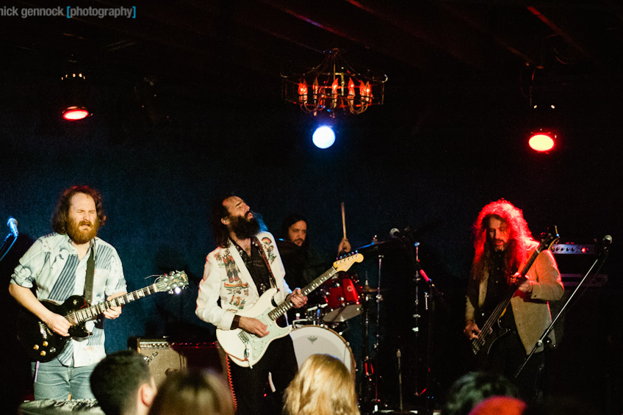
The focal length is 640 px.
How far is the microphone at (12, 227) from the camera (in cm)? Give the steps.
Edge pixels: (9, 218), (18, 235)
Physical span across the line of sight ≈ 16.0 cm
Span in the image = √((18 - 9)² + (235 - 218)²) = 19 px
Distance from the camera = focal length × physical span / span in the image = 640 × 16.0 / 19 = 538.9 cm
